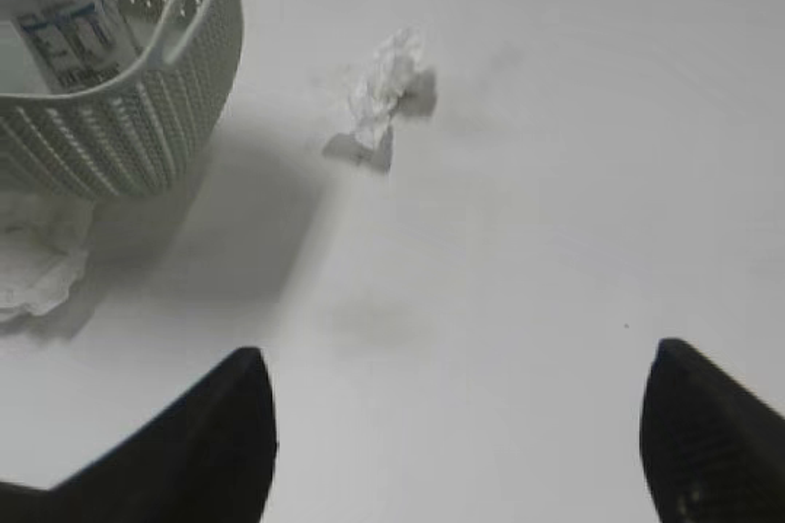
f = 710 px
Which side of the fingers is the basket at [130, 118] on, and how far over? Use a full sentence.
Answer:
The arm's lateral step to align the jaws with the basket at [130, 118] is 13.1 centimetres to the left.
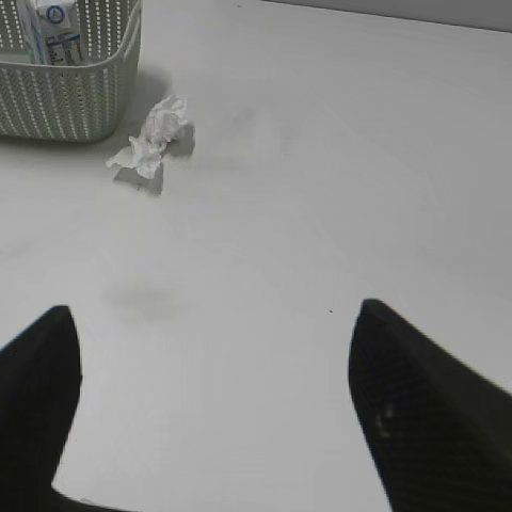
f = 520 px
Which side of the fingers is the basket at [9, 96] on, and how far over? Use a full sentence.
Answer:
The arm's lateral step to align the jaws with the basket at [9, 96] is 16.0 centimetres to the left.
